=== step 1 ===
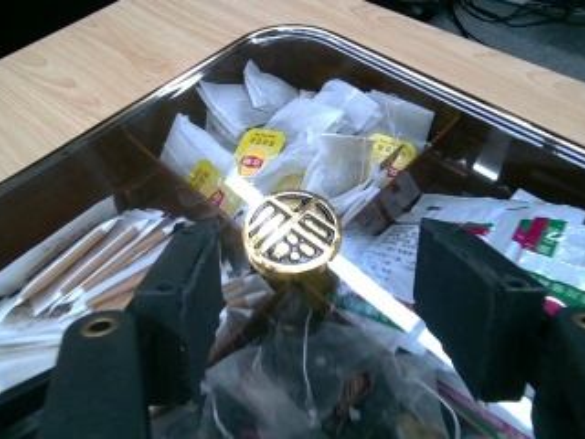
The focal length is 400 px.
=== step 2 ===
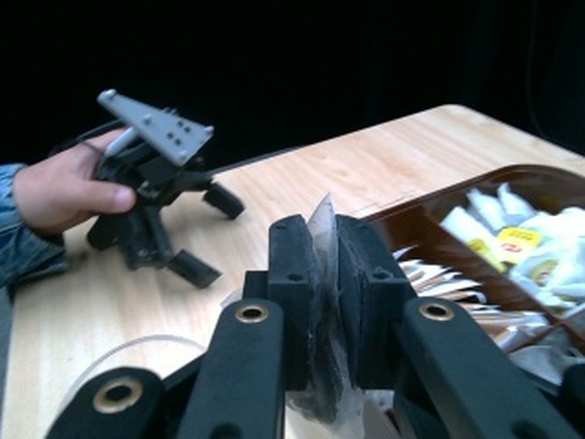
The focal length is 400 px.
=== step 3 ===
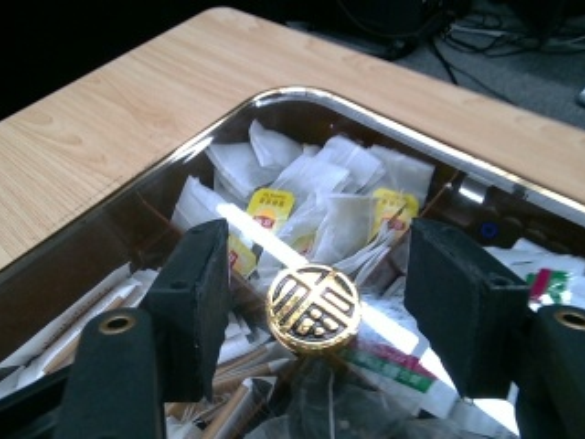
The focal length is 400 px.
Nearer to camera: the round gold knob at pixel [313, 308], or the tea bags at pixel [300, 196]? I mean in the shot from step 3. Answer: The round gold knob
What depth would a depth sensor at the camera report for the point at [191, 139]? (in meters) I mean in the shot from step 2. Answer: About 0.301 metres
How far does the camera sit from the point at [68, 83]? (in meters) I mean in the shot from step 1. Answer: About 0.319 metres
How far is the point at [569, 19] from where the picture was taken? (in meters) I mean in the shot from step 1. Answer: About 1.491 metres
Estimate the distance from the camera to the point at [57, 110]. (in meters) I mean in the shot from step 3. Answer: About 0.357 metres
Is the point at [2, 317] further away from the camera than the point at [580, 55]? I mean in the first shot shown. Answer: No
